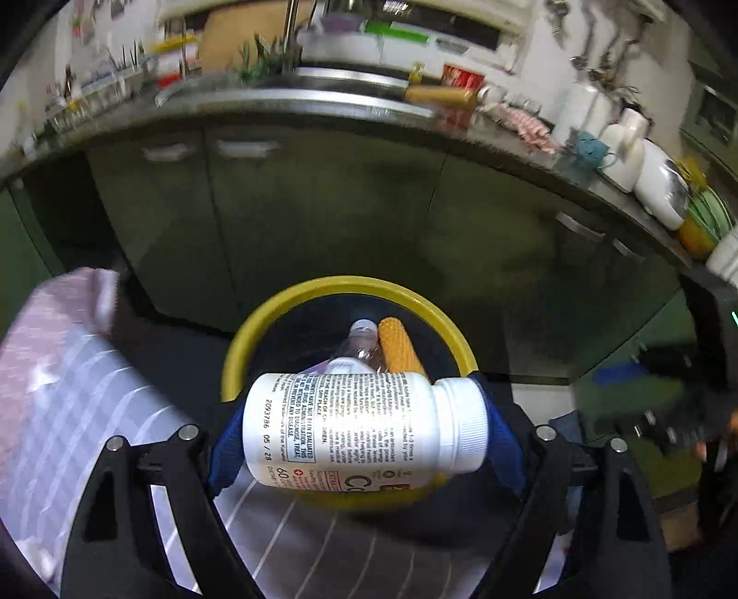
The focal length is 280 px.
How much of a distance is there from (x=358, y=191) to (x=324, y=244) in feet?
0.45

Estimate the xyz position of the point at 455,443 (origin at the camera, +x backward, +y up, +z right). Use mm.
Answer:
(-81, -46, 29)

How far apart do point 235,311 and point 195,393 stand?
0.32 meters

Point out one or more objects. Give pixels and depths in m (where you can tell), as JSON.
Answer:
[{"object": "white supplement bottle", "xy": [351, 429], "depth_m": 0.080}, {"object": "yellow-rimmed trash bin", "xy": [258, 323], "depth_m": 0.250}, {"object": "clear plastic water bottle", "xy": [362, 343]}, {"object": "orange foam fruit net", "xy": [399, 343]}, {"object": "desk", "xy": [92, 392]}]

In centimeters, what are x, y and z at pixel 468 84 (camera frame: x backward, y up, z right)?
(-55.7, 58.1, 27.4)

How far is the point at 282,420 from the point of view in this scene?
8.1cm

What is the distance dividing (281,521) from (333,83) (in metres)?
0.72

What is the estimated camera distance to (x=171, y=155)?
14.41 inches

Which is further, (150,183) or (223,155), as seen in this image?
(150,183)

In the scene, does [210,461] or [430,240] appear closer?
[210,461]

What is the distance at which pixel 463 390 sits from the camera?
0.301 ft

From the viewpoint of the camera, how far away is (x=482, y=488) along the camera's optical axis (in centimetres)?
71.1

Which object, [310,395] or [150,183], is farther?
[150,183]

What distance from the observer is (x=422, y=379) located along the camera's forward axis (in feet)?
0.32

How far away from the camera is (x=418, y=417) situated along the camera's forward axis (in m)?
0.08

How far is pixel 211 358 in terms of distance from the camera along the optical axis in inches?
33.05

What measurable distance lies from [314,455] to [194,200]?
0.56m

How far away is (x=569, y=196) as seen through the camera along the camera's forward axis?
0.37m
